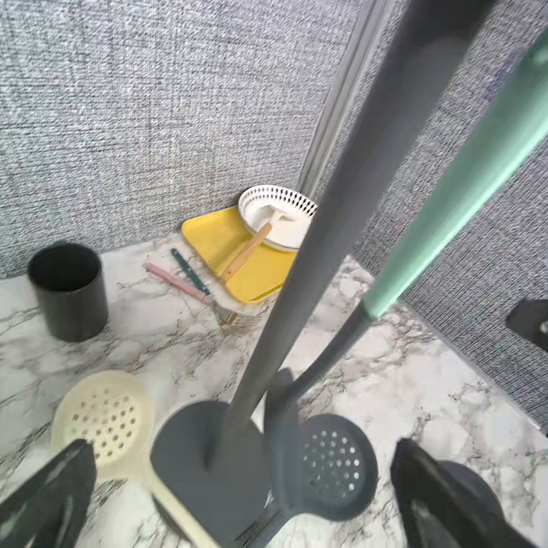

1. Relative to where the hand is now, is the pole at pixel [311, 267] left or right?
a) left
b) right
b
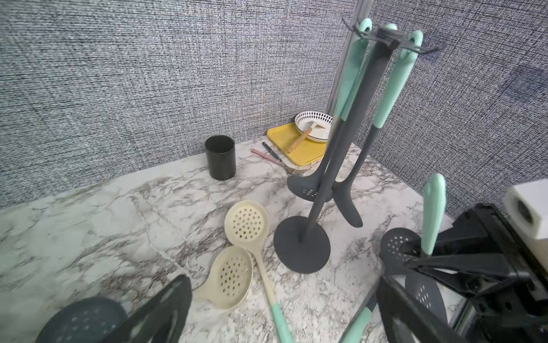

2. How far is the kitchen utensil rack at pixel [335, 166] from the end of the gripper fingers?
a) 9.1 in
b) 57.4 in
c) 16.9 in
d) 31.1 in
a
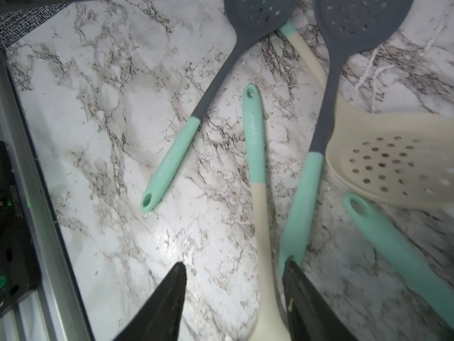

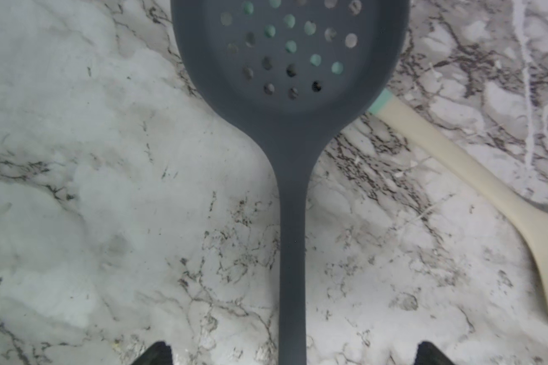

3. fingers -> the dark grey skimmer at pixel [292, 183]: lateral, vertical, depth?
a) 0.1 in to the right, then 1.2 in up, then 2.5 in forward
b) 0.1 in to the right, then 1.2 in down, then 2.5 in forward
a
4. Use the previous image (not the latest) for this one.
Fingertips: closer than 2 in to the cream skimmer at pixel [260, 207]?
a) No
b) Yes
a
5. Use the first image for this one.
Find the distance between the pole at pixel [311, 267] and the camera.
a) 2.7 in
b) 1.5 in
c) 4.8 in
c
